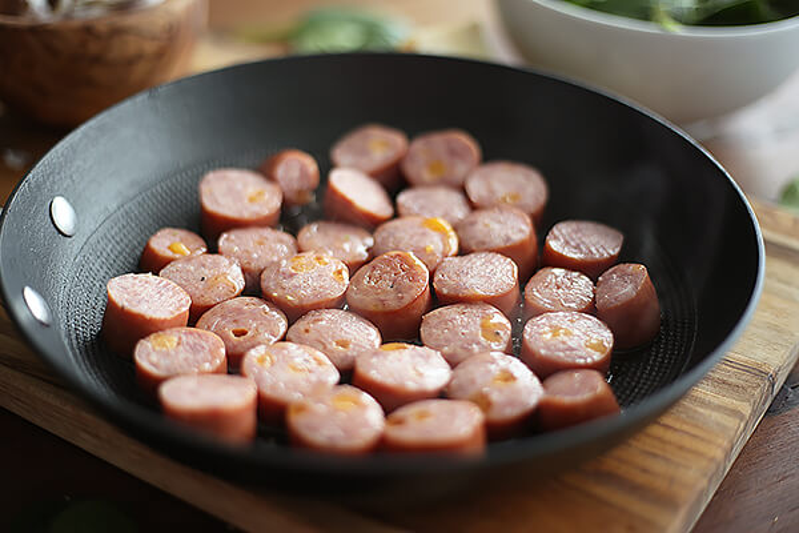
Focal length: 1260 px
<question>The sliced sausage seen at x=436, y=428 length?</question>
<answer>1.2 inches</answer>
